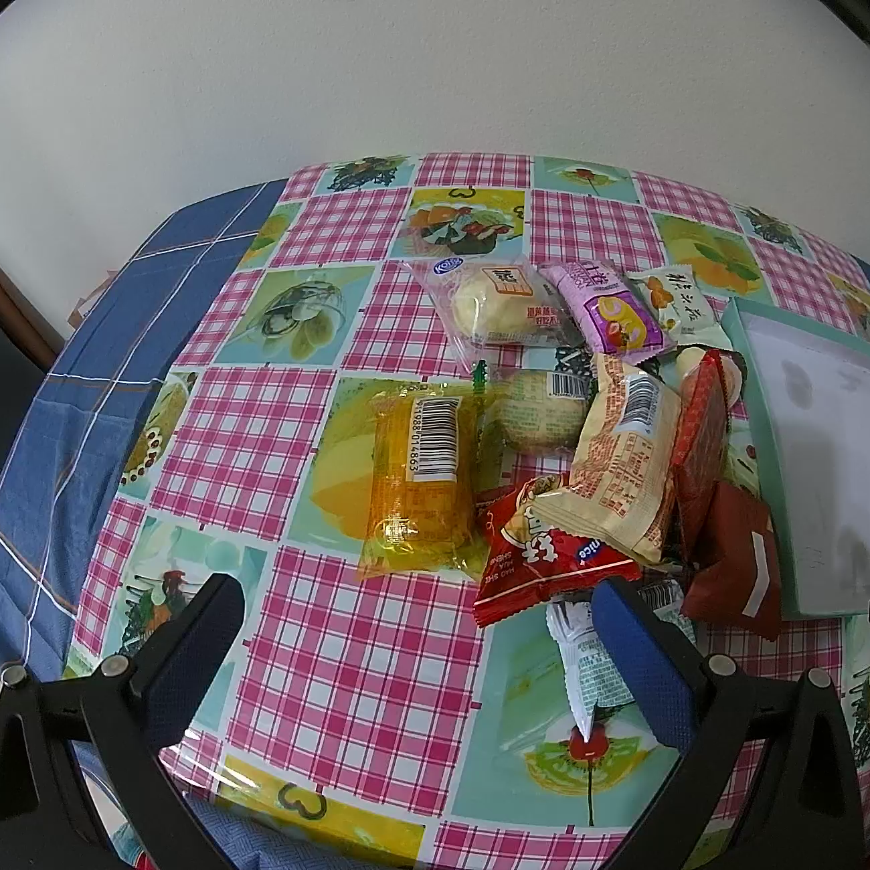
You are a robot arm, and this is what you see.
Prompt: Which direction would be a mistaken instruction for sliding from the beige packet at pixel (616, 500) over to the yellow packet at pixel (419, 527) in this image, left or right?
Response: Right

Prompt: To keep the beige packet at pixel (616, 500) from colliding with the yellow packet at pixel (419, 527), which sideways direction in the image should it not be moved, left or right?
Response: Left

